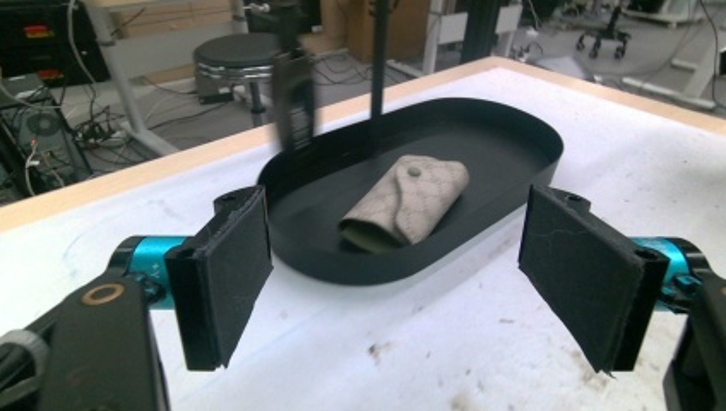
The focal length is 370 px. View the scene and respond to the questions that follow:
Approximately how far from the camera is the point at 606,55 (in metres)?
2.902

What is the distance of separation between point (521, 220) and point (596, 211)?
0.071 meters

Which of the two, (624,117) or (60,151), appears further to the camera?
(60,151)

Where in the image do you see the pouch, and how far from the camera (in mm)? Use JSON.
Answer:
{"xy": [408, 202], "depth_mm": 256}

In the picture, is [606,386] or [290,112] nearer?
[606,386]

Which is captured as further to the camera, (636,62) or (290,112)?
(636,62)

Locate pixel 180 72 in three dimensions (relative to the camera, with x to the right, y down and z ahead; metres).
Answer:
(-1.073, -0.781, 2.172)

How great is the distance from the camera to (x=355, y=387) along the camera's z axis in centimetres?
18.9

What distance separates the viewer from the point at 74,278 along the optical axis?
9.52 inches

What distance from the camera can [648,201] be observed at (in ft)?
1.055

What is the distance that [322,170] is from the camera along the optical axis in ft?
1.128

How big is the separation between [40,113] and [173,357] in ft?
4.667

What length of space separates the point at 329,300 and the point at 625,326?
179 millimetres

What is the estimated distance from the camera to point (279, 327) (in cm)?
21.5

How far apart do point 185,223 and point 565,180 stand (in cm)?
33.2

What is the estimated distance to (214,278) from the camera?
0.243 ft

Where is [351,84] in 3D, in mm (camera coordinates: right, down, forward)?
(-69, -730, 2243)

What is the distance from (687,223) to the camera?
0.982 ft
